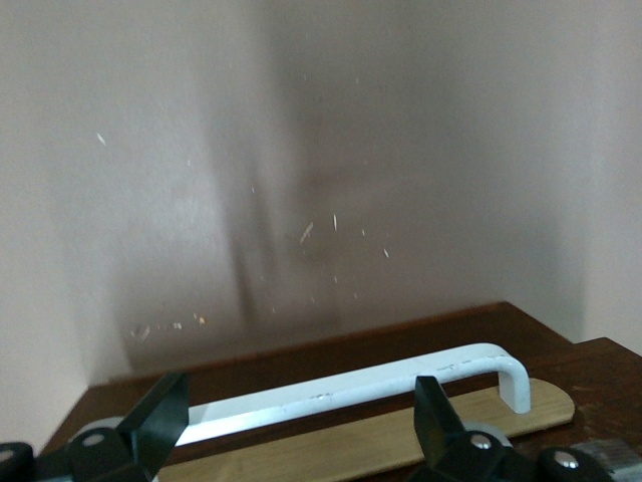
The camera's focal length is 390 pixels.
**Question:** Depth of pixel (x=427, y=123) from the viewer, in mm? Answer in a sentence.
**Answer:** Measured from the camera, pixel (x=427, y=123) is 286 mm away.

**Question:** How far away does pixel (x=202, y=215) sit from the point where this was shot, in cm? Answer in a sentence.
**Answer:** The range from the camera to pixel (x=202, y=215) is 27.6 cm.

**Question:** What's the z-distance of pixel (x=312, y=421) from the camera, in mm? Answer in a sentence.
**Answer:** The z-distance from the camera to pixel (x=312, y=421) is 218 mm.

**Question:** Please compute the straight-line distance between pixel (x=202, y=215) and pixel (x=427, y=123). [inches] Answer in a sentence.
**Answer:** As the crow flies, pixel (x=202, y=215) to pixel (x=427, y=123) is 7.0 in.

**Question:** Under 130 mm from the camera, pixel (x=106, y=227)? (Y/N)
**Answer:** N

